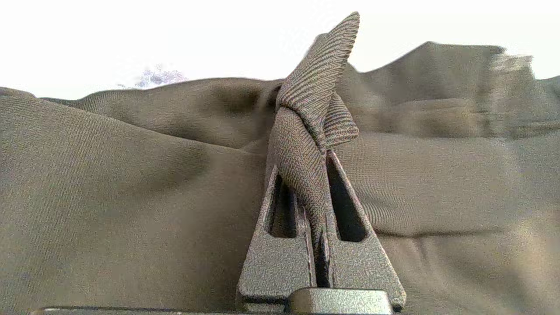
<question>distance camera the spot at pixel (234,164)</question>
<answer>~0.156 m.</answer>
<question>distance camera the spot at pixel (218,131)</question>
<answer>~0.169 m.</answer>
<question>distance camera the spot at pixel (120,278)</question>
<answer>~0.124 m.</answer>
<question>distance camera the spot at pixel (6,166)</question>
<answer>~0.120 m.</answer>
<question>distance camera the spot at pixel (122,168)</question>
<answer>~0.134 m.</answer>
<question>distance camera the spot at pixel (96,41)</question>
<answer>~0.172 m.</answer>
